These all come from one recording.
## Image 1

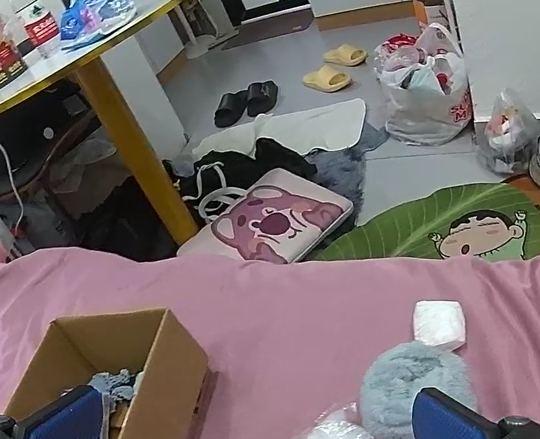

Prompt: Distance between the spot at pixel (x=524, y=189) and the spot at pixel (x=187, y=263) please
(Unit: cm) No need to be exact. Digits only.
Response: 91

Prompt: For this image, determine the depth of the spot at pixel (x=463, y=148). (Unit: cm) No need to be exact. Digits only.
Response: 130

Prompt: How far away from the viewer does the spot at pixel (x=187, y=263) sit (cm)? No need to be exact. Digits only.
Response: 59

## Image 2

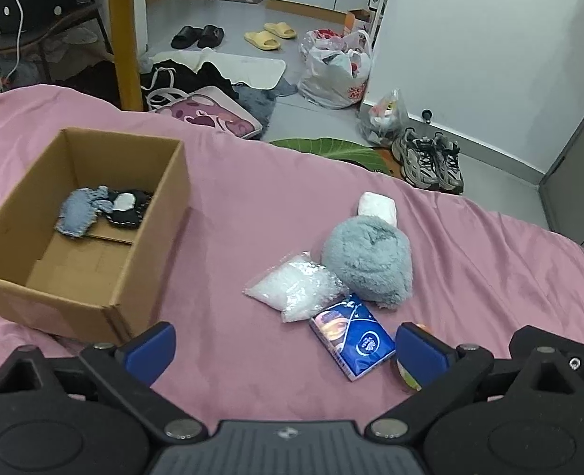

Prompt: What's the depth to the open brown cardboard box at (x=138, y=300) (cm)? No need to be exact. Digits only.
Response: 25

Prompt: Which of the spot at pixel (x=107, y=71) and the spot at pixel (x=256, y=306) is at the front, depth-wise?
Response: spot at pixel (x=256, y=306)

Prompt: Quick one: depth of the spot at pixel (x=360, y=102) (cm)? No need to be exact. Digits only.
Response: 141

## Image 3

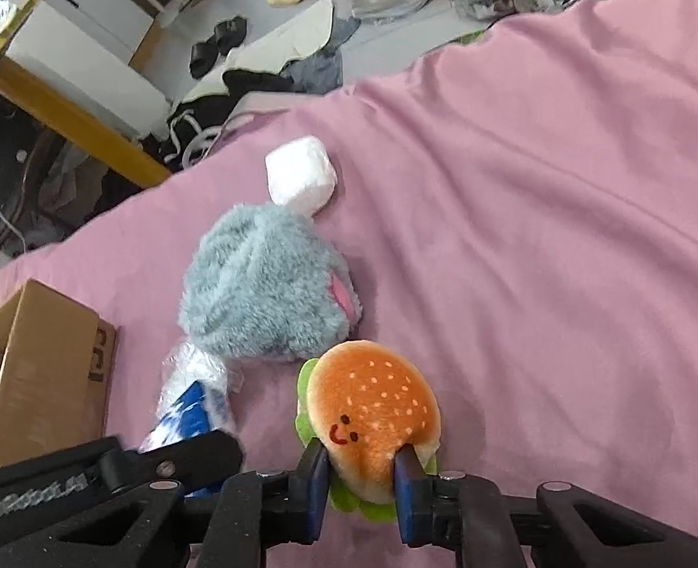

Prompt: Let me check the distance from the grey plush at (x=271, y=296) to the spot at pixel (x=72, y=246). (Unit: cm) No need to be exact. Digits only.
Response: 41

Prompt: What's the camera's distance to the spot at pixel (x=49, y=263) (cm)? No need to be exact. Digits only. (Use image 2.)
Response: 31

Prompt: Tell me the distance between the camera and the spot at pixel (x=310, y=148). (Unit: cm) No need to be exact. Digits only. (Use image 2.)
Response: 119

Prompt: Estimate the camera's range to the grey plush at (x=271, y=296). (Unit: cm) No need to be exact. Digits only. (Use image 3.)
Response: 21

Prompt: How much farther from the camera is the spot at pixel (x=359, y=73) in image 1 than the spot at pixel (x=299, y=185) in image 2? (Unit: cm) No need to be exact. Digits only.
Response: 145

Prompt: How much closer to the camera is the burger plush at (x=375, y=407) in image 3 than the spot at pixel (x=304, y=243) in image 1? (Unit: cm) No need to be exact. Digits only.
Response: 99

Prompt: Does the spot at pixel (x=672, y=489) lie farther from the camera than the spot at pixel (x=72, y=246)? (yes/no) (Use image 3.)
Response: No.

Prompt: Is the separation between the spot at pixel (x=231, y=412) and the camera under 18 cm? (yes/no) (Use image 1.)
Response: No.

